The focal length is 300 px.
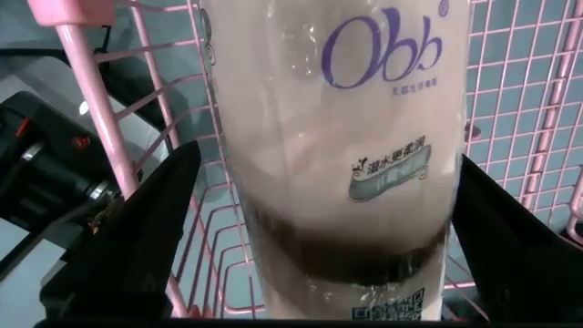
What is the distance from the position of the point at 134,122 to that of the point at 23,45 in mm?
368

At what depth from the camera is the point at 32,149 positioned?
0.614m

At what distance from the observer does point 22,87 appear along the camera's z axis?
54.3 cm

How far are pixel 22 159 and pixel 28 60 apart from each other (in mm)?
211

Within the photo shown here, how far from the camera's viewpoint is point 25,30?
676mm

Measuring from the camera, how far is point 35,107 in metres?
0.562

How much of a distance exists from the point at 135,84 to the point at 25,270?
26.10 inches

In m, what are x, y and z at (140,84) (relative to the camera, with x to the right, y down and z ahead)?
(-0.385, -0.207, 0.767)

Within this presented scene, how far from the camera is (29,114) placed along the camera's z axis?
1.869ft

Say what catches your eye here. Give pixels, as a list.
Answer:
- pack [332, 246]

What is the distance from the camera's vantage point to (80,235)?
2.637 ft

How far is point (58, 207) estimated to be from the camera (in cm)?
65.8

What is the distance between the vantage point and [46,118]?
22.56 inches

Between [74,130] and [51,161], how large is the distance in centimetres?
11.5

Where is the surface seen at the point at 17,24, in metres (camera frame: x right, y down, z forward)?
(-0.613, -0.317, 0.671)
